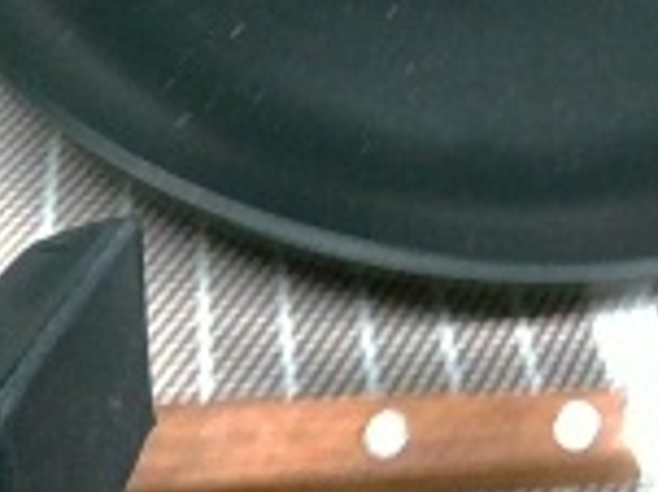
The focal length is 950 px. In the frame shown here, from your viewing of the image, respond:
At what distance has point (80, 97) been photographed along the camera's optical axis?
0.512ft

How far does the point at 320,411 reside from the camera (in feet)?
0.429

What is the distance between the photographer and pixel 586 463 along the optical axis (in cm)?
13.2

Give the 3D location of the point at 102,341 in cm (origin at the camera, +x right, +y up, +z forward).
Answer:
(-2.1, -0.9, 8.7)

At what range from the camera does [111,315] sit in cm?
9.0

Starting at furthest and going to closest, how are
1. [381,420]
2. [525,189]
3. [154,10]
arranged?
[154,10] > [525,189] > [381,420]

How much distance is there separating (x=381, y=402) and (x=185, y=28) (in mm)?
87

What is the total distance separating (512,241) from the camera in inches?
5.50

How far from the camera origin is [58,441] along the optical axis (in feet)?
0.255

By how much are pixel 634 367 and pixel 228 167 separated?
73 millimetres

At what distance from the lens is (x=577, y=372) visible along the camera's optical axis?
5.94 inches

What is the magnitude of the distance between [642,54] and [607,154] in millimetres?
29

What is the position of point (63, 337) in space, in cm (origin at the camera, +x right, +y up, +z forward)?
(-2.2, -0.8, 7.8)

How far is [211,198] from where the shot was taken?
136 millimetres

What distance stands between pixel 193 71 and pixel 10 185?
0.038 m

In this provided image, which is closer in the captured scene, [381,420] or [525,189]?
[381,420]

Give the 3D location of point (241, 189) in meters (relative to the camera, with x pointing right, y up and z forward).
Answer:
(-0.013, 0.009, 0.146)

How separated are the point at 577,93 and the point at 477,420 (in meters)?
0.074

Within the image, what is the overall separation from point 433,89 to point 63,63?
0.066m

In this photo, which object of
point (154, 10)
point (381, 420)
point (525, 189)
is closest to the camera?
point (381, 420)

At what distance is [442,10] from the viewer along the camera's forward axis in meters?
0.189

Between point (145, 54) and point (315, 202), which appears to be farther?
point (145, 54)
